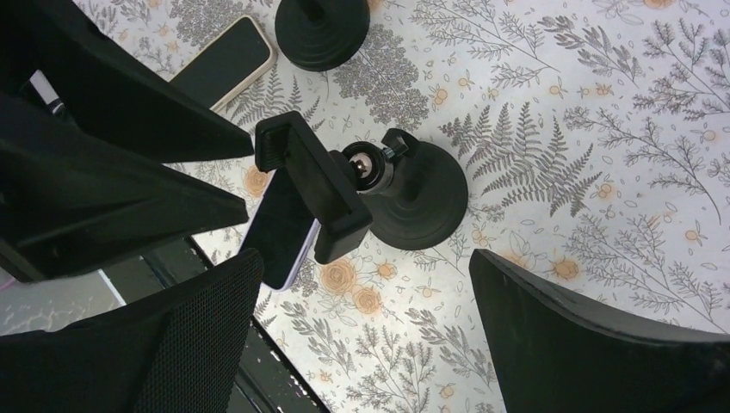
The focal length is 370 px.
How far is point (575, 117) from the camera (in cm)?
35.4
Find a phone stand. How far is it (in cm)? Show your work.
Location: (323, 26)
Edges: (276, 35), (365, 35)
Size in pixels = 365 - 276 = 89 px
True size ≈ 10.5 cm
Depth = focal length * true size / size in pixels = 370 * 10.5 / 89 = 43.7 cm
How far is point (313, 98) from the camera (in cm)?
42.7
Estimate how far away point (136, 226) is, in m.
0.15
